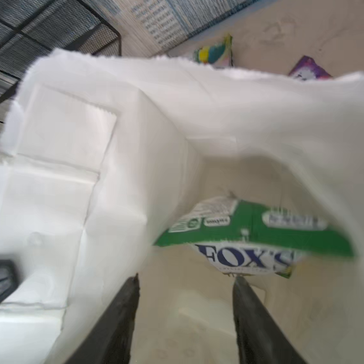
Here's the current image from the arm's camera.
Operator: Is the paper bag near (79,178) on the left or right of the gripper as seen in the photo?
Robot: Left, I think.
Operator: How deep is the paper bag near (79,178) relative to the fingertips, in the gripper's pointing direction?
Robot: Roughly 0.053 meters.
